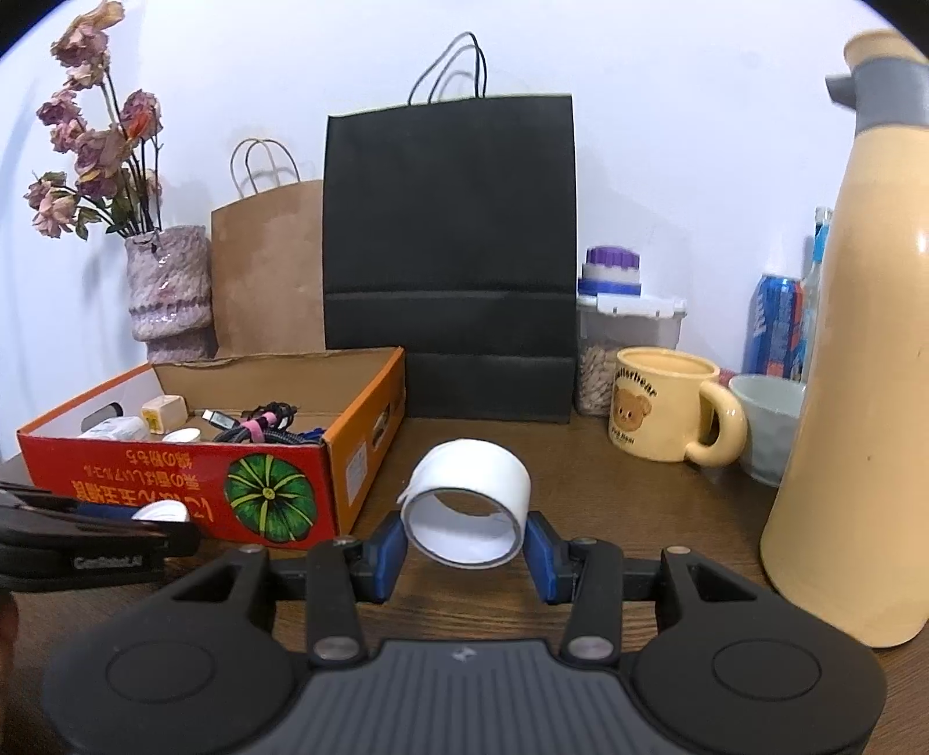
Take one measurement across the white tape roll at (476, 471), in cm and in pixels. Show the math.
Real span ≈ 4.4 cm
Edges: (453, 566), (473, 439)
Apparent span = sqrt((473 - 453)^2 + (566 - 439)^2) = 129 px
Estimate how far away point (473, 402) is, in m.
0.428
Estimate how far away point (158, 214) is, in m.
0.394
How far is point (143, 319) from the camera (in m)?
0.447
